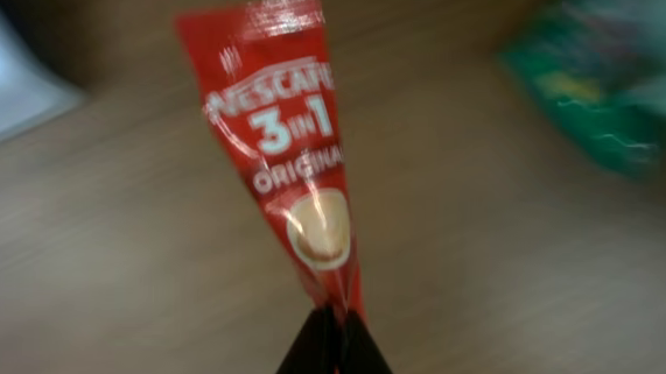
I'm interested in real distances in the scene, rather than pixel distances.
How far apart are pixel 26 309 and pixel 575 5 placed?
497 mm

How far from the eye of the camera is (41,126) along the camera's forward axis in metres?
0.28

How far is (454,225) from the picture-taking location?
1.050ft

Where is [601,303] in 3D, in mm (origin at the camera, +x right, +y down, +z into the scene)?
(245, 106, 341)

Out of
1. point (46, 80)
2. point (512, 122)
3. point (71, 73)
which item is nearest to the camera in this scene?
point (46, 80)

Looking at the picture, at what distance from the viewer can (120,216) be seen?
28.9cm

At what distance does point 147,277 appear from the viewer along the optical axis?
29.4cm

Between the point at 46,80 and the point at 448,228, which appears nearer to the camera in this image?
the point at 46,80

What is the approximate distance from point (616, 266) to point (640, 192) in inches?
2.77

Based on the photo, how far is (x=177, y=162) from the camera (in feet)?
0.96

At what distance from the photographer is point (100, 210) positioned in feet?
0.94

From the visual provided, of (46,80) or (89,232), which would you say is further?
(89,232)

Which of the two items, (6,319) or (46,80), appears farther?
(6,319)

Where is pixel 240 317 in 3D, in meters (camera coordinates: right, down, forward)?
(-0.074, 0.105, 0.304)

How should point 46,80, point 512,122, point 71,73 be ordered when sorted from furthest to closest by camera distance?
1. point 512,122
2. point 71,73
3. point 46,80

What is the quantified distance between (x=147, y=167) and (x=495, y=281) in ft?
0.99

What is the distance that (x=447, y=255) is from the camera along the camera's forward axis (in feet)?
1.05

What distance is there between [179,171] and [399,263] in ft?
0.63

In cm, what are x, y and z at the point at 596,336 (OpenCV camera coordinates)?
(24.2, 13.7, 34.2)

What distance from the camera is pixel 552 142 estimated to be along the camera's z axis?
32.6cm

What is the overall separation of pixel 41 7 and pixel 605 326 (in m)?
0.54

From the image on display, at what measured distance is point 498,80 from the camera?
0.32 metres

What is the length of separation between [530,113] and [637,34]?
0.312 feet
